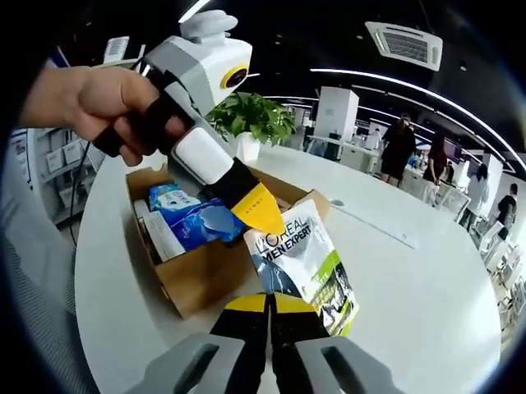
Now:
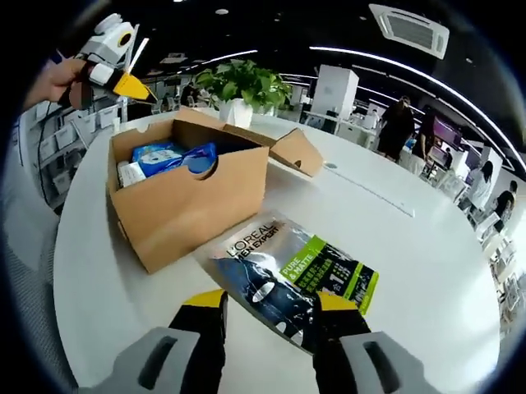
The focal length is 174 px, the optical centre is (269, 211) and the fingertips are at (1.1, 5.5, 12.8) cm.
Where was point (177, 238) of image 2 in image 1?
[210, 291]
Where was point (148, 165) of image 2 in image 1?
[168, 211]
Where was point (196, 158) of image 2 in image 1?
[214, 206]
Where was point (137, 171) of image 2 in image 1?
[163, 225]
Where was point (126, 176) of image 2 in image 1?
[151, 228]
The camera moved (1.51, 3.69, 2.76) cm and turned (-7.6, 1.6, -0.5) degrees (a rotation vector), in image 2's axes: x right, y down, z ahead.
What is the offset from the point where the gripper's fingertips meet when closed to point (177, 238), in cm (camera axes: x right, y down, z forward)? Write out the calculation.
Match in image 1: (210, 291)
Lens distortion: too large to triangulate
Depth ≈ 14.0 cm
Right of the camera ≈ -8.3 cm
Down from the camera ≈ 2.4 cm
From the fingertips = (right, down, depth) - fingertips = (-8.3, 2.4, 14.0) - (1.1, 5.5, 12.8) = (-9.4, -3.1, 1.2) cm
Is that point where the fingertips would close? no
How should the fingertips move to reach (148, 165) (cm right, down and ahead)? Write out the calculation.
Match in image 1: (168, 211)
Lens distortion: too large to triangulate
Depth ≈ 21.9 cm
Right of the camera ≈ -19.2 cm
Down from the camera ≈ -7.3 cm
From the fingertips = (right, down, depth) - fingertips = (-19.2, -7.3, 21.9) - (1.1, 5.5, 12.8) = (-20.3, -12.8, 9.1) cm
Is that point where the fingertips would close? no
